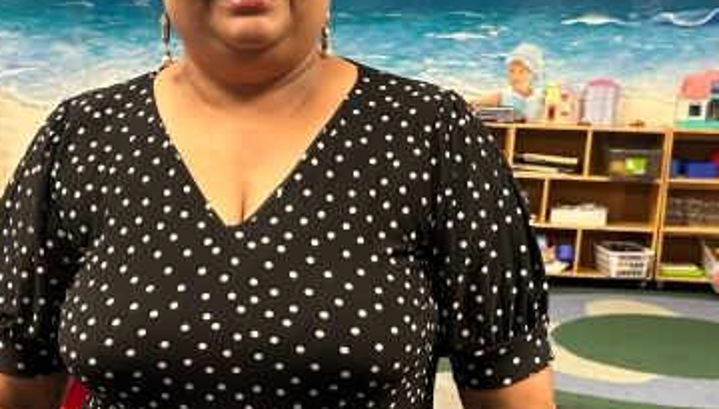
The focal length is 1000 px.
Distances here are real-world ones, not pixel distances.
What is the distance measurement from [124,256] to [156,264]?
4 cm

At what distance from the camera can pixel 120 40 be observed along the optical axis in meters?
6.55

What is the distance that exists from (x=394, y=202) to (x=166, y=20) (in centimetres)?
37

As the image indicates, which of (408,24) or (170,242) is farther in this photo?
(408,24)

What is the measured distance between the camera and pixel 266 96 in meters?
1.13

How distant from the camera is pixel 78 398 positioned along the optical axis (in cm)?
310

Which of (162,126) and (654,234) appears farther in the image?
(654,234)

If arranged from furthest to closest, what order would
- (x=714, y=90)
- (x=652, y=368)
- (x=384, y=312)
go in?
(x=714, y=90) > (x=652, y=368) > (x=384, y=312)

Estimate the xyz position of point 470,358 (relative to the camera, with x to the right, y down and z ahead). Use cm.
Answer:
(12, 17, 114)

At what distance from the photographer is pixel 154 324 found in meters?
1.01

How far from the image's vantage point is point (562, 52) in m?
6.41

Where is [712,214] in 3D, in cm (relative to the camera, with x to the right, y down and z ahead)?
(212, 6, 636)

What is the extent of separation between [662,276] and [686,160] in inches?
28.4

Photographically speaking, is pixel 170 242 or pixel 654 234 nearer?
pixel 170 242

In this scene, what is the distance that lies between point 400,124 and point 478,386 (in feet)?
1.01

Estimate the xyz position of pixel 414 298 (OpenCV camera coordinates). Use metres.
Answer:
(0.06, 0.10, 1.07)

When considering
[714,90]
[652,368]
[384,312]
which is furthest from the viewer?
[714,90]

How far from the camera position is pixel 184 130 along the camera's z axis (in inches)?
44.1

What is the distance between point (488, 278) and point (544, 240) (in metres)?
5.50

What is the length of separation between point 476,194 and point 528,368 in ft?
0.67

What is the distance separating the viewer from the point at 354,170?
1.09m

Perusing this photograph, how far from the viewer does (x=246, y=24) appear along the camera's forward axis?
1052mm

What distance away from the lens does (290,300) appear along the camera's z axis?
3.31 ft
